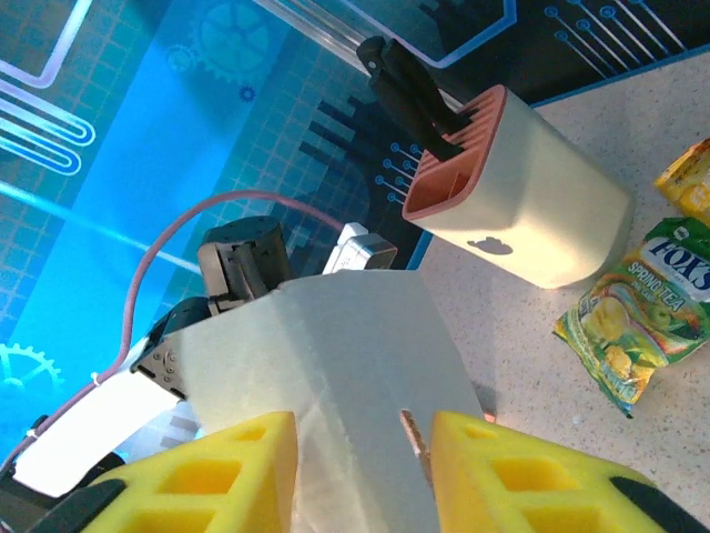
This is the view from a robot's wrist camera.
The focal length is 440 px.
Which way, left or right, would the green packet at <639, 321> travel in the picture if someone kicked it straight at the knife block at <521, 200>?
Left
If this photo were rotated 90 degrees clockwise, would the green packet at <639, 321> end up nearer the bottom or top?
Bottom
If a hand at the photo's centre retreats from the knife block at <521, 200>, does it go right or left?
Left
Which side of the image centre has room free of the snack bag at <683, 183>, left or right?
Left
